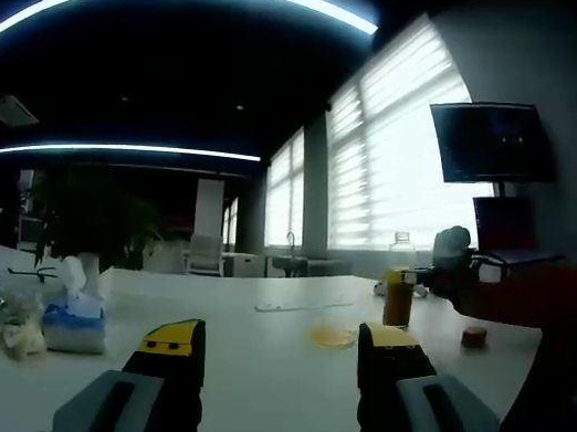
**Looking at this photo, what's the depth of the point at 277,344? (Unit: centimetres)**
approximately 40.5 centimetres

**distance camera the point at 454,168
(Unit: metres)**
approximately 0.788 metres

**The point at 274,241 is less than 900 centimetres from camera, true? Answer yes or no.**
yes

